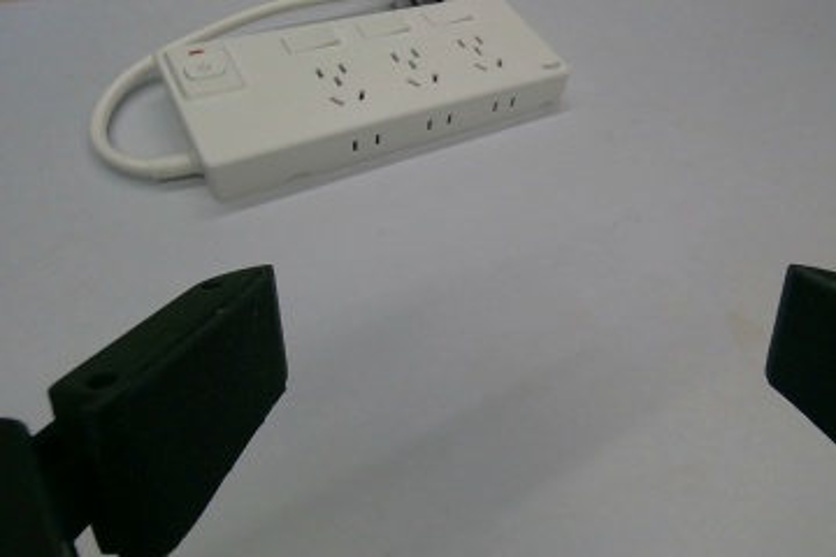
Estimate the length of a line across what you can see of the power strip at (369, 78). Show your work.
True size ≈ 20.7 cm
Opposite edges: (185, 127), (535, 34)
Apparent size = sqrt((535 - 185)^2 + (127 - 34)^2) = 362 px
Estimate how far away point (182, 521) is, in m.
0.065
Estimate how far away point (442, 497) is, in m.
0.192
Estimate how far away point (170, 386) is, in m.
0.063
